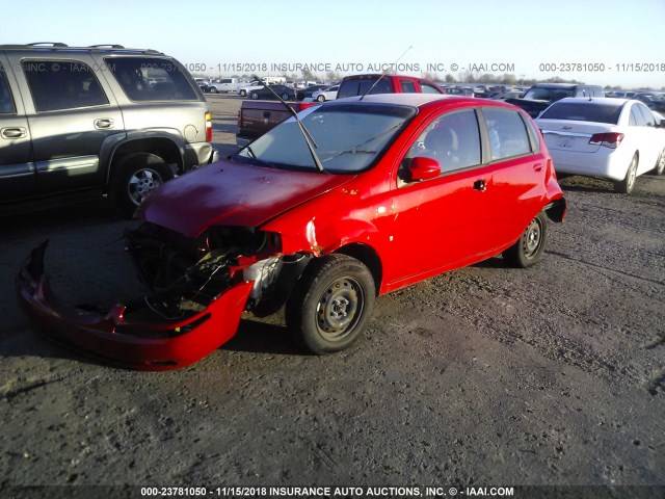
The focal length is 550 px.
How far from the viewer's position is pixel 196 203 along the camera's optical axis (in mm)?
3752

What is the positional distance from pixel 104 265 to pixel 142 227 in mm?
1323

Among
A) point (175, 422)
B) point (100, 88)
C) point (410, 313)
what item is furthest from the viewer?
point (100, 88)

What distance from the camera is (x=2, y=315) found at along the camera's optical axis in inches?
161

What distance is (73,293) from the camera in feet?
14.8

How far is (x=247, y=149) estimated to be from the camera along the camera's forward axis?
192 inches

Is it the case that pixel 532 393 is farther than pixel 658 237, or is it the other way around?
pixel 658 237

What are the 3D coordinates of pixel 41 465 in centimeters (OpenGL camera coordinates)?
(-139, -103, -264)

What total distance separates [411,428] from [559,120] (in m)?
8.64

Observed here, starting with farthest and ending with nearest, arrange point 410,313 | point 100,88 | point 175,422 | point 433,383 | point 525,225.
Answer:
1. point 100,88
2. point 525,225
3. point 410,313
4. point 433,383
5. point 175,422

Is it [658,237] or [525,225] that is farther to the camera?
[658,237]

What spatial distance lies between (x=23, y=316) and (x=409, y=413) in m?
2.92

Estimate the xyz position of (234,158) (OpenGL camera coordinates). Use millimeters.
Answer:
(-850, 787, -4781)

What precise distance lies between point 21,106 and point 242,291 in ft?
13.1

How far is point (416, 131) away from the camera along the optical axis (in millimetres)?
4242

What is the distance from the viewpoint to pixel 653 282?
5590mm

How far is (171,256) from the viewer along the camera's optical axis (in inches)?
146

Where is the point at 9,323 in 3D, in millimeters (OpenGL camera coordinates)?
(-2332, -537, -3992)

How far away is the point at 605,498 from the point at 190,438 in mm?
2078

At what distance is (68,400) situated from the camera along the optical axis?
10.3 feet

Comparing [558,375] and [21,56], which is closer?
[558,375]

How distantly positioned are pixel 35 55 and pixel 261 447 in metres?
5.22

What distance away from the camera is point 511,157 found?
5156 millimetres
